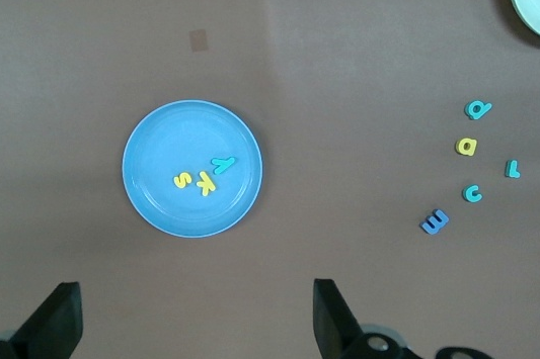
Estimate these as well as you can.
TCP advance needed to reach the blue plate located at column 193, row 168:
408 mm
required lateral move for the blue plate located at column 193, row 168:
Left
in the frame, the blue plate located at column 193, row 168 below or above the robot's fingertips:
Above
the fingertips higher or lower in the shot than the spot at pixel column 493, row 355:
Higher
